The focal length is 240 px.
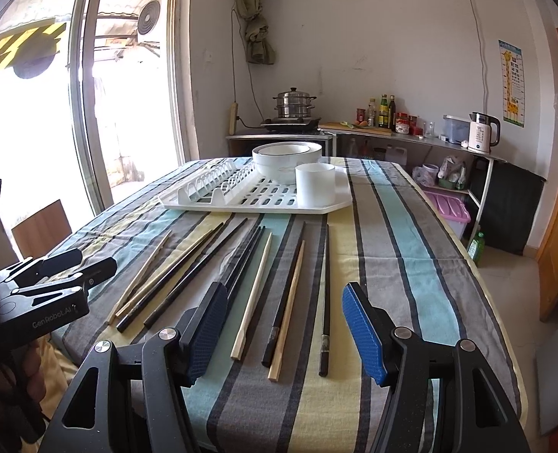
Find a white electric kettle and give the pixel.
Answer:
[482, 133]

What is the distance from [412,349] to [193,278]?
24.6 centimetres

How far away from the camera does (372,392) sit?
5.23 inches

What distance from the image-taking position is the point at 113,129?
93.03 inches

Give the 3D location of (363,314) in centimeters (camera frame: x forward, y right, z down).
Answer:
(8.6, 3.4, 3.6)

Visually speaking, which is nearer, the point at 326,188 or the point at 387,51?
the point at 326,188

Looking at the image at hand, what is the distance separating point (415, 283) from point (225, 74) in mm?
1658

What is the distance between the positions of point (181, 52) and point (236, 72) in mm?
478

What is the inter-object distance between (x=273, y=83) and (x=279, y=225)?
175.3 centimetres

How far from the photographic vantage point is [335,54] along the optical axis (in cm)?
139.0

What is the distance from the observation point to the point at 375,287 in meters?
0.233

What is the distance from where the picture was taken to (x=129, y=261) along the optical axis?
291 mm

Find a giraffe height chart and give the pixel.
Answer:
(511, 83)

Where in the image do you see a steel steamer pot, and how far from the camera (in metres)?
[293,103], 1.408 metres

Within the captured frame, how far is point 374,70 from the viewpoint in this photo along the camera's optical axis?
4.365 ft

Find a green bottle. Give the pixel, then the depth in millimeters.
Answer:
(476,247), 1097 millimeters

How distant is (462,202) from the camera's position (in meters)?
1.298

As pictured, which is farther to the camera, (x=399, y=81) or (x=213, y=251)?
(x=399, y=81)

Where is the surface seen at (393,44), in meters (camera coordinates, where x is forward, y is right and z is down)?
(1.167, 0.820, -1.314)

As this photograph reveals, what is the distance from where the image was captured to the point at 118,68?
2.063 m

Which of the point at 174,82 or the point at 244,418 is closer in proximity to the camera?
the point at 244,418

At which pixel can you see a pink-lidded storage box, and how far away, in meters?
[450, 207], 1.216 meters

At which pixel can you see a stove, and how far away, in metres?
(290, 123), 1.371 metres
